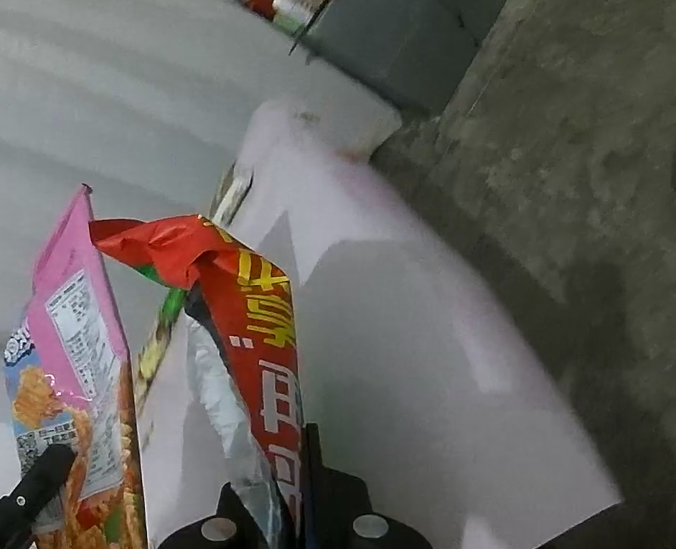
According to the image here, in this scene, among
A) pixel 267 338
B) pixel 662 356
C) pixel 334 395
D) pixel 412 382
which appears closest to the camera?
pixel 267 338

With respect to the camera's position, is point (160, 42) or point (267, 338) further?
point (160, 42)

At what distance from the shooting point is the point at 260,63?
3.414 ft

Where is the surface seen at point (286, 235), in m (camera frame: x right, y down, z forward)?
(-0.044, -0.034, 0.382)

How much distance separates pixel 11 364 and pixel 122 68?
989 millimetres

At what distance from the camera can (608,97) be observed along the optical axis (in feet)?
2.190

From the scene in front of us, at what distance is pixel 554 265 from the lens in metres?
0.679

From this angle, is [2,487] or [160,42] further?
[2,487]

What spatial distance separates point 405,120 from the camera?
4.005 feet

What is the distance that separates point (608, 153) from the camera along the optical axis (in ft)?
2.116

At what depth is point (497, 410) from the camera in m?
0.165

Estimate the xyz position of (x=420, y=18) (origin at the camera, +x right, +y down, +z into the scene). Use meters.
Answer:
(0.217, -0.635, 0.946)

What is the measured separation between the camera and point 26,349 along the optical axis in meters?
0.205

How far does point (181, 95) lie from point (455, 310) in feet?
3.395

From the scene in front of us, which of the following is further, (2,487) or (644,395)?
(2,487)

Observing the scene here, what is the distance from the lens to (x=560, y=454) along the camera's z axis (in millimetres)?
142

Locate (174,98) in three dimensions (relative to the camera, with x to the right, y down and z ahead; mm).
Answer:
(-401, -462, 1012)

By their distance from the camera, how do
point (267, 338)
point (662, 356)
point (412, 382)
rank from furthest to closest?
point (662, 356) → point (412, 382) → point (267, 338)

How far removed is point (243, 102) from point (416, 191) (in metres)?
0.495

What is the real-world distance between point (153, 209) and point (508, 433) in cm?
117.4

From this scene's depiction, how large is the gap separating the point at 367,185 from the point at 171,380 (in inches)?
14.32

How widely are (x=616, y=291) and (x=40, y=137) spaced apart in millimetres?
1316

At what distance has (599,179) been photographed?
65.0 cm
